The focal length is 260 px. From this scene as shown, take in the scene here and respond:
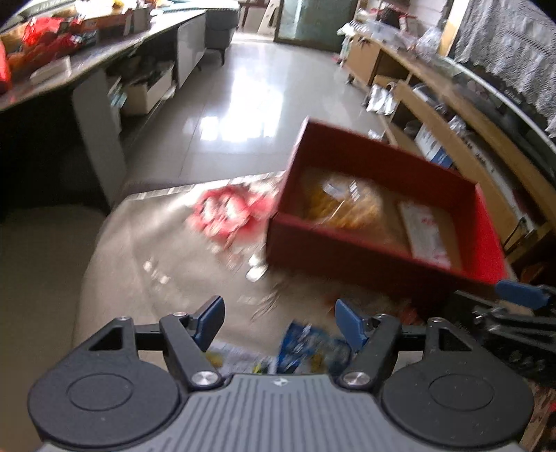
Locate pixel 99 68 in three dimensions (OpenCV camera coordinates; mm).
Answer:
(-317, -303, 295)

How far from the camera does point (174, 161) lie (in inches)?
28.31

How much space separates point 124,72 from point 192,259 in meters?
0.72

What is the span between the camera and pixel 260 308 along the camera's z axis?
0.751ft

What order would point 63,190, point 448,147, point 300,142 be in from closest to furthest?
point 300,142 → point 63,190 → point 448,147

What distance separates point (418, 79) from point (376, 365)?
945mm

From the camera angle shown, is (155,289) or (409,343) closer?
(409,343)

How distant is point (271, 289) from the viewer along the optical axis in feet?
0.79

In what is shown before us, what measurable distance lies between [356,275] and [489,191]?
1.379ft

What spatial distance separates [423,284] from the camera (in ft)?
0.73

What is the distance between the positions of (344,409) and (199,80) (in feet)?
4.76

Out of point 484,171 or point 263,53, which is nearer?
point 484,171

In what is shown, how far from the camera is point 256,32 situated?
2.19 meters

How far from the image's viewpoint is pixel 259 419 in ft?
0.15

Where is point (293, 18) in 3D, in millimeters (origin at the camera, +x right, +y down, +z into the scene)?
(126, -2124, 1787)

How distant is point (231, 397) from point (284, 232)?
6.60 inches

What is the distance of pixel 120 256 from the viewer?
232 millimetres

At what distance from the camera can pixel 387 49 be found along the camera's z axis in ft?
2.58

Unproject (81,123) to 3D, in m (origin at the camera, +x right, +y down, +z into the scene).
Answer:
(-0.320, -0.189, 0.293)

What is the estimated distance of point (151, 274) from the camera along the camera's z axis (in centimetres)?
22.8

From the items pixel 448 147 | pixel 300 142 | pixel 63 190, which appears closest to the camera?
pixel 300 142

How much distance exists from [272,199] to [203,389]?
0.26 metres

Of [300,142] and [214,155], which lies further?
[214,155]
